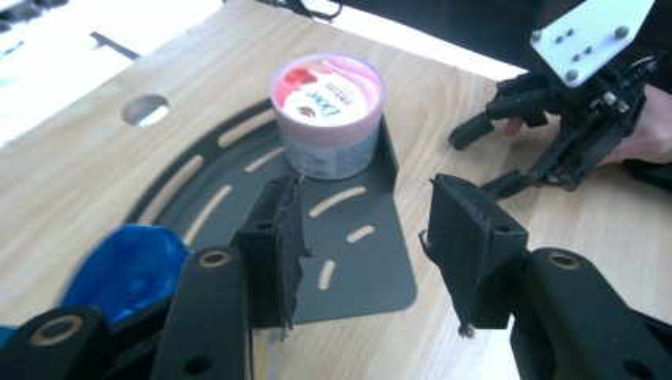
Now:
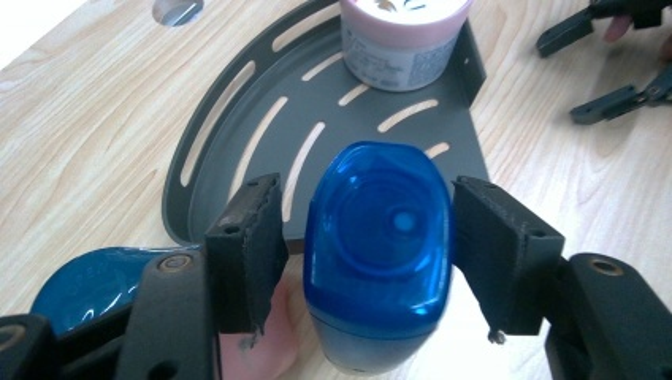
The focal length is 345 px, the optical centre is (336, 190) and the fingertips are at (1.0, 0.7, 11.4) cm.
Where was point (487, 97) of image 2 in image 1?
[409, 183]
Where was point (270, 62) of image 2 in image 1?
[217, 156]
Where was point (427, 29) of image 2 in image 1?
[342, 129]
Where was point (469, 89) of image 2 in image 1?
[391, 177]
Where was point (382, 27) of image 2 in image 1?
[305, 129]
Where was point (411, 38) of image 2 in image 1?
[330, 137]
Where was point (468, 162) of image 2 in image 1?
[390, 243]
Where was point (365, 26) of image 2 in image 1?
[291, 128]
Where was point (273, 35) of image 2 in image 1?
[218, 133]
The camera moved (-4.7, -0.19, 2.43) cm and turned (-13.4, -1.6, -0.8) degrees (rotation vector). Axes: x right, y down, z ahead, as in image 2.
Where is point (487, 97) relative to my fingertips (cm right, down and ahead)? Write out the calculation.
Match in image 1: (409, 183)
Lens distortion: small
Without the rotation = (409, 183) rotated by (13.4, 1.6, 0.8) degrees = (422, 101)
Disparity in x = 422 - 487 = -65 px
Pixels from centre = 422 - 336 = 86 px
Depth = (focal length * move right - pixels from centre * move ahead) / disparity = (345 * (-4.7) - 86 * 2.43) / (-65) = (-1621.5 - 208.98) / (-65) = -1830.48 / (-65) = 28.2 cm
Right of the camera = (x - centre x) * depth / focal length = (487 - 336) * 28.2 / 345 = 12.3 cm
Down from the camera = (y - centre y) * depth / focal length = (97 - 190) * 28.2 / 345 = -7.6 cm
From the fingertips = (right, down, depth) - fingertips = (12.3, -7.6, 28.2) - (1.0, 0.7, 11.4) = (11.3, -8.3, 16.8) cm
Between the fingers? no
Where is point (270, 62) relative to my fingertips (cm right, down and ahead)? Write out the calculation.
Match in image 1: (217, 156)
Lens distortion: small
Without the rotation = (217, 156) rotated by (13.4, 1.6, 0.8) degrees = (223, 70)
Disparity in x = 223 - 270 = -47 px
Pixels from centre = 223 - 336 = -113 px
Depth = (focal length * move right - pixels from centre * move ahead) / disparity = (345 * (-4.7) - (-113) * 2.43) / (-47) = (-1621.5 - (-274.59)) / (-47) = -1346.91 / (-47) = 28.7 cm
Right of the camera = (x - centre x) * depth / focal length = (270 - 336) * 28.7 / 345 = -5.5 cm
Down from the camera = (y - centre y) * depth / focal length = (62 - 190) * 28.7 / 345 = -10.6 cm
From the fingertips = (right, down, depth) - fingertips = (-5.5, -10.6, 28.7) - (1.0, 0.7, 11.4) = (-6.5, -11.3, 17.3) cm
Between the fingers? no
